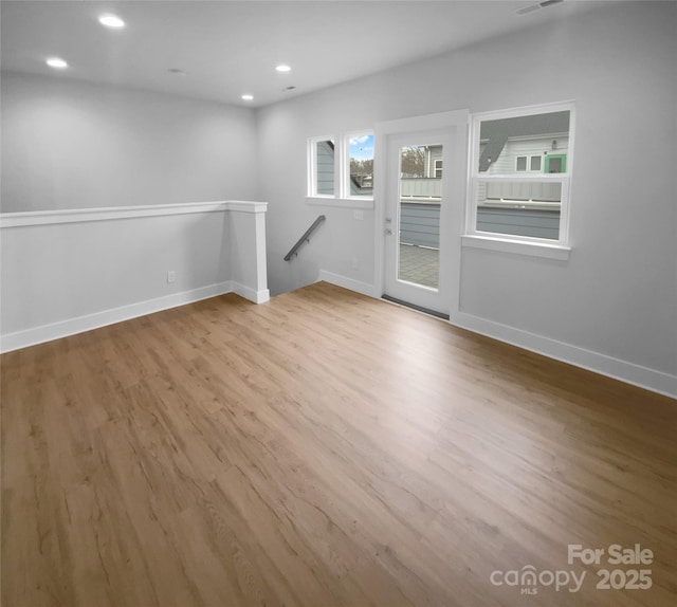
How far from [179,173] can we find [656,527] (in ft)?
21.0

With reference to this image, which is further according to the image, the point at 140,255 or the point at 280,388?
the point at 140,255

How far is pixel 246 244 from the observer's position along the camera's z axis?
495 cm

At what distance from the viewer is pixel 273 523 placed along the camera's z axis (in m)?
1.79

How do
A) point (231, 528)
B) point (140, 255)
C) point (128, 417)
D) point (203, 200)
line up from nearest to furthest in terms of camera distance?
point (231, 528)
point (128, 417)
point (140, 255)
point (203, 200)

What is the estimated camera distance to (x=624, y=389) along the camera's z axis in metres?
2.95

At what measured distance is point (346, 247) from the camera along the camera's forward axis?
5484 mm

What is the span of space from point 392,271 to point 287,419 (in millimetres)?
2858

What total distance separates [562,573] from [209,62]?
4.96m

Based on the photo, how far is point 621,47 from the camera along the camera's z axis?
2811 millimetres

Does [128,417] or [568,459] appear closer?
[568,459]

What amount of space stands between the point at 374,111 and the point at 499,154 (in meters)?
1.67

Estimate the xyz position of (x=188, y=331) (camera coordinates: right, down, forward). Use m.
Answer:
(-1.52, 0.29, 4.08)

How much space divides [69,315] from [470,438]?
388cm

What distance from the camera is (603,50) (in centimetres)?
289

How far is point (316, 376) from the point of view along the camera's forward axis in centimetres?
315

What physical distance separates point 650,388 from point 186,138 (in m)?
6.30

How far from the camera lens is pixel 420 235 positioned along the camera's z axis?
4.61m

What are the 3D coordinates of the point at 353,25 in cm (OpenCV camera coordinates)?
(12, -223, 323)

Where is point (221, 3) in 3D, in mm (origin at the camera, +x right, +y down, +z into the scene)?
(-829, -2127, 2844)

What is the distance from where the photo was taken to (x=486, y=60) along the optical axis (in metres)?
3.60

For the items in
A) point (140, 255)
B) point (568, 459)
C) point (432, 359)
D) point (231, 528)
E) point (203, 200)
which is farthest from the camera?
point (203, 200)

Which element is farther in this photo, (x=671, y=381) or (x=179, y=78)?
(x=179, y=78)
